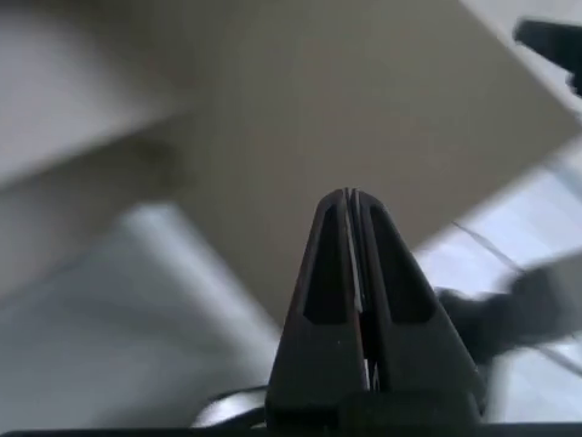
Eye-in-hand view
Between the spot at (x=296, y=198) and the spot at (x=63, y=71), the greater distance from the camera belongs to the spot at (x=296, y=198).
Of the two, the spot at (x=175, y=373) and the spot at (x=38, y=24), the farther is the spot at (x=175, y=373).
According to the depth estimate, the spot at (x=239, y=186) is 67 cm from the camera.
